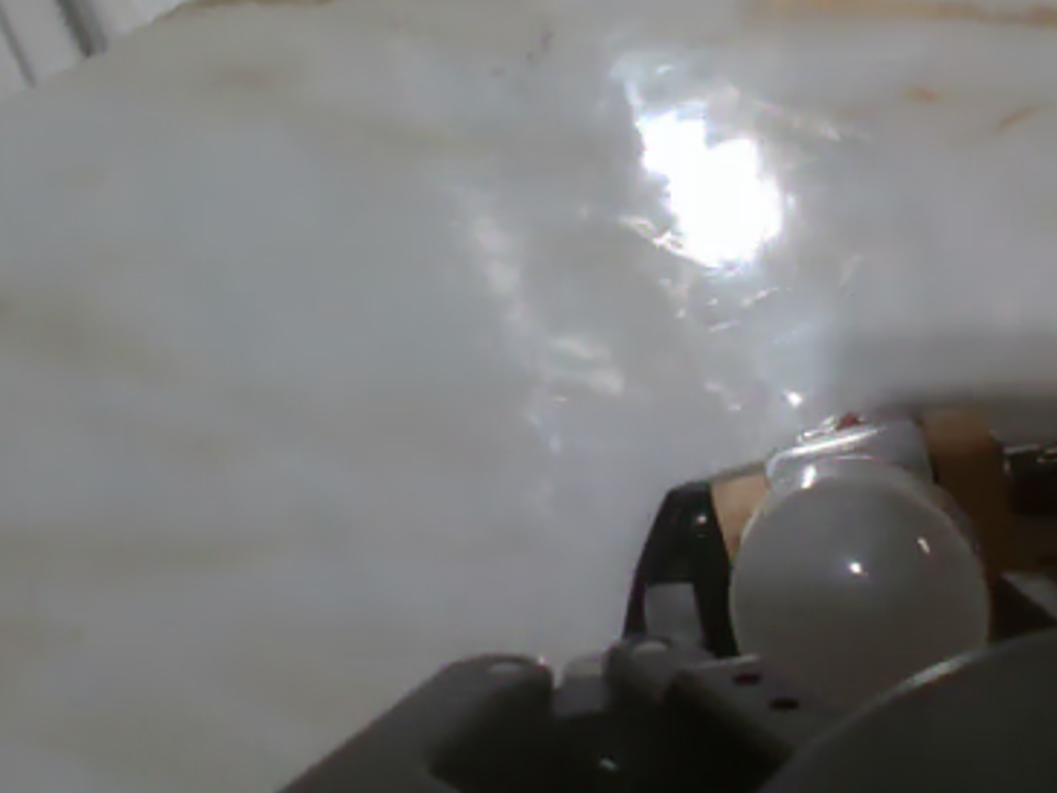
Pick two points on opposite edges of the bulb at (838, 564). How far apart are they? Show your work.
True size ≈ 4.4 cm
Edge pixels: (732, 614), (956, 510)
Size in the image = √((956 − 732)² + (614 − 510)²) = 247 px
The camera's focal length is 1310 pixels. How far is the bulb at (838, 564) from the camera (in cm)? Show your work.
Depth = focal length × true size ÷ size in the image = 1310 × 4.4 ÷ 247 = 23.3 cm
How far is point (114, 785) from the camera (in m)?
0.38
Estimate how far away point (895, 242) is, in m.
0.35
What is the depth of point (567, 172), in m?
0.36
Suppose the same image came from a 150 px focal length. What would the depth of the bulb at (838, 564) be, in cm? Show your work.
Depth = focal length × true size ÷ size in the image = 150 × 4.4 ÷ 247 = 2.7 cm
